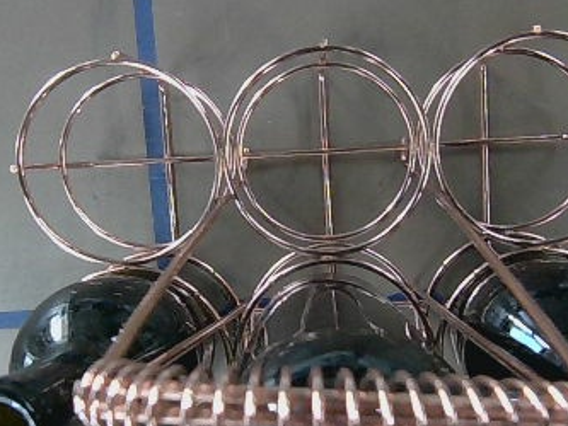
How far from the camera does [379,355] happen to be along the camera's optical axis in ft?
0.606

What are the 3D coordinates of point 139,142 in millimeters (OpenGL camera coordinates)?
(-81, 39, -448)

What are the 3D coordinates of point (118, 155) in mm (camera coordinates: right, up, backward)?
(-93, 32, -449)

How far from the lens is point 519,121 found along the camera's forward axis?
0.435 m

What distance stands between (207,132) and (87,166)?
0.070 m

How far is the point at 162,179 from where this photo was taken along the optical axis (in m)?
0.449

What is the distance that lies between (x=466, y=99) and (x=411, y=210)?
6.7 cm

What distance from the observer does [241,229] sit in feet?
1.472

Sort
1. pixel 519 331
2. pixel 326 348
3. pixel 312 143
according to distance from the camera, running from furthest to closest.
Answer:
pixel 312 143
pixel 519 331
pixel 326 348

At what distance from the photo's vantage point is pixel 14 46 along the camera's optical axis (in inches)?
17.61

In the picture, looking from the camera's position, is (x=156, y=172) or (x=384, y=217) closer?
(x=384, y=217)

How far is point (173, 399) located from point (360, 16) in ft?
1.113

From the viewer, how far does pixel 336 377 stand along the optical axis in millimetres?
172

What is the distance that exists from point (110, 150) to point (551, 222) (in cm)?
25.1

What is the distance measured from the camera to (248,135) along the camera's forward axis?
444mm

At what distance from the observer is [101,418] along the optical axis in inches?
5.21

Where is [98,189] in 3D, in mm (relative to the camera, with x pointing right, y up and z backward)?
(-105, 13, -452)

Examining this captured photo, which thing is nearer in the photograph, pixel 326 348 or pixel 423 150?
pixel 326 348

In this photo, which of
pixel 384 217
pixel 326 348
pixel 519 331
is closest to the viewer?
pixel 326 348

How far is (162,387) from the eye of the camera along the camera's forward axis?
0.426 ft

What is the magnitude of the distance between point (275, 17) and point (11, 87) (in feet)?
0.501

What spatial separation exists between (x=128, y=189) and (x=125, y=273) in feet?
0.429
